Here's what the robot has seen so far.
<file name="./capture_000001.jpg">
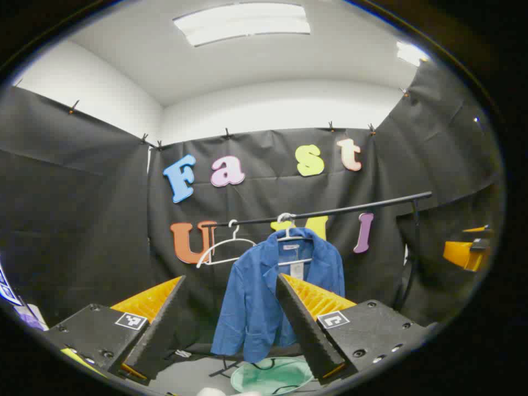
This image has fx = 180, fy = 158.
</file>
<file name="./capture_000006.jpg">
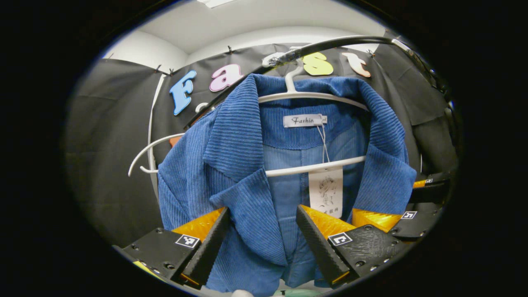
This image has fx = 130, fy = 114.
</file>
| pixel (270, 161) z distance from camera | 13.2 cm. |
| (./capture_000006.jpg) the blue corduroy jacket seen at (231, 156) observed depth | 11.1 cm. |
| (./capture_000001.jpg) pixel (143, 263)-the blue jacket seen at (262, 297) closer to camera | The blue jacket seen at (262, 297). |
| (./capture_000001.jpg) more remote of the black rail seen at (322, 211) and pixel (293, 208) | Pixel (293, 208). |
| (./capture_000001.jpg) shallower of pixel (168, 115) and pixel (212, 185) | Pixel (212, 185). |
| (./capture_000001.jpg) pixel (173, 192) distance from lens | 97.4 cm. |
